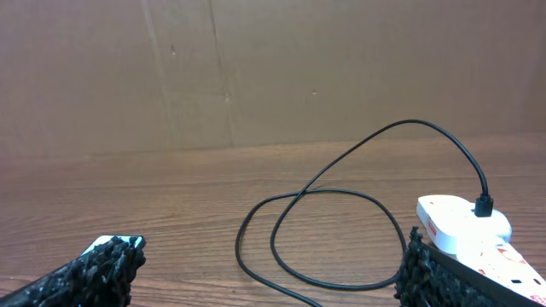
- Relative to my fingertips, how far to the side is the connector at <484, 201> (cm)? Answer in JSON. Count left as positive.
- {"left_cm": -21}
- How far forward must the end effector still travel before its fingertips draw level with the connector at <484, 201> (cm)? Answer in JSON.
- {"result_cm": 16}
